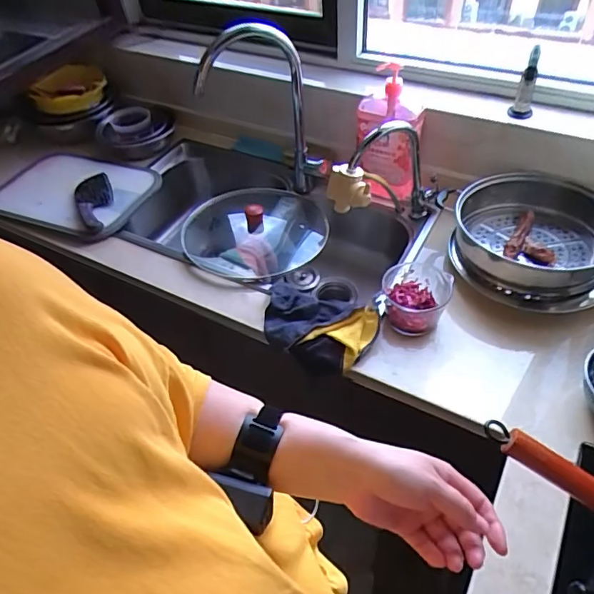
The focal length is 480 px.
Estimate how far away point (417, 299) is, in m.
0.812
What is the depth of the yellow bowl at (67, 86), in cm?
127.8
